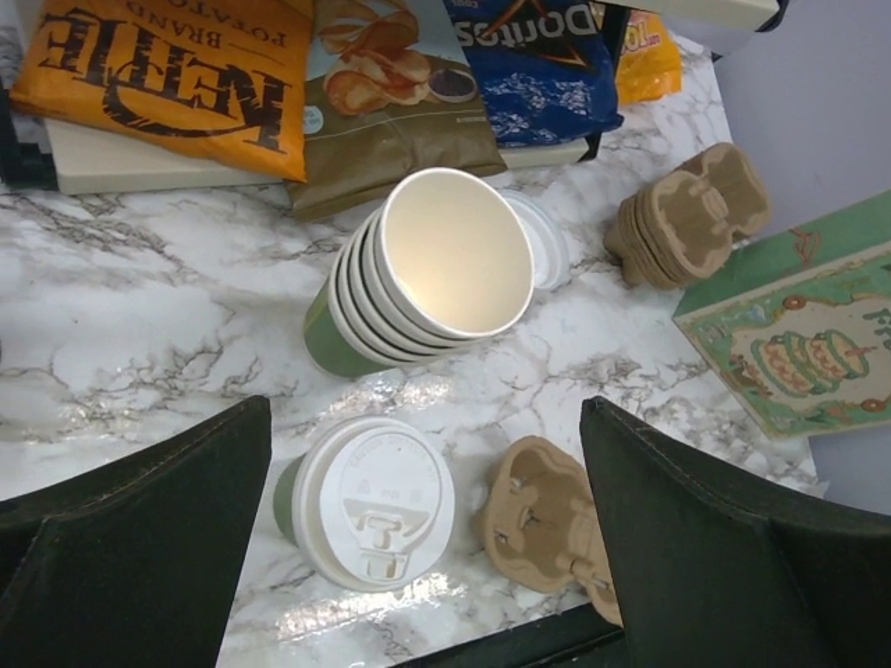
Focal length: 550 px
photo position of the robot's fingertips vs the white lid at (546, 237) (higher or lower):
Lower
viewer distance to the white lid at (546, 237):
47.1 cm
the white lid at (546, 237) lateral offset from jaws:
Right: 9.0 cm
